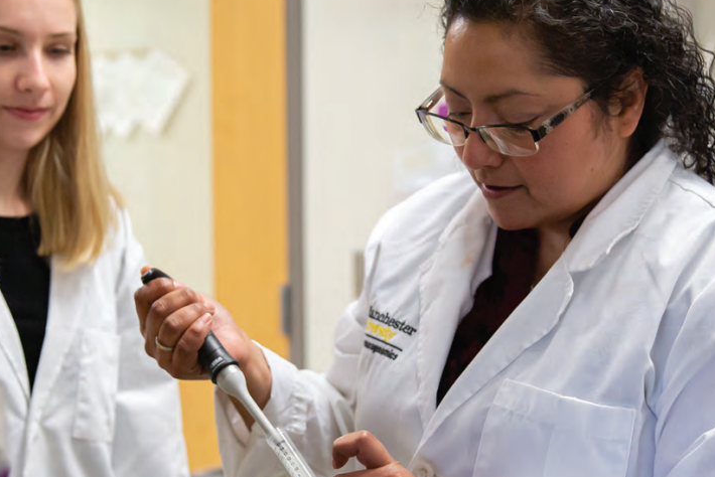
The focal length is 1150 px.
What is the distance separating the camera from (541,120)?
4.43 ft

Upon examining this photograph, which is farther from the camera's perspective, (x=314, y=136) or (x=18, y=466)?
(x=314, y=136)

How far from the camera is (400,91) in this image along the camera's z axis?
378 cm

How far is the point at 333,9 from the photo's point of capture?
3.83 metres

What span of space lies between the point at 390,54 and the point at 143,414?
200 centimetres

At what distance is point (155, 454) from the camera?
2.09 m

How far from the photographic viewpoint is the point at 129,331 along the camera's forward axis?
2135 millimetres

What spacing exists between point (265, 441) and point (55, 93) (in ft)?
2.67

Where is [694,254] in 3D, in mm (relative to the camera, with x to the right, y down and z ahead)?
(378, 18, 1299)

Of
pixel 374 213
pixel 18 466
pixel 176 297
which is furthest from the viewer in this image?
pixel 374 213

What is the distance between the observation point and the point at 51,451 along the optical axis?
1983 millimetres

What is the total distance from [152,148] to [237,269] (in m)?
0.50

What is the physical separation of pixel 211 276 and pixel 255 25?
2.79 feet

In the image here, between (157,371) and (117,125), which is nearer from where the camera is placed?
(157,371)

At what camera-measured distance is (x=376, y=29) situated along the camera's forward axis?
380cm

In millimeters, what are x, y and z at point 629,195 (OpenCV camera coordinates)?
(326, -51, 1386)

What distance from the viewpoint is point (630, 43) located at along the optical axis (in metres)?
1.41

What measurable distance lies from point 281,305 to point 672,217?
2573mm

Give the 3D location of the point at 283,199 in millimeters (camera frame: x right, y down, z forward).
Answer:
(-250, -131, 3870)

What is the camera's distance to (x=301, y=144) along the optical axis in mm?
3868

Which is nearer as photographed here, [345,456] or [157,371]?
[345,456]

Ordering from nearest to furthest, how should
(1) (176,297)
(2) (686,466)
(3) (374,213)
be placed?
(2) (686,466) < (1) (176,297) < (3) (374,213)

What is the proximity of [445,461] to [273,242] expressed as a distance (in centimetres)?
251
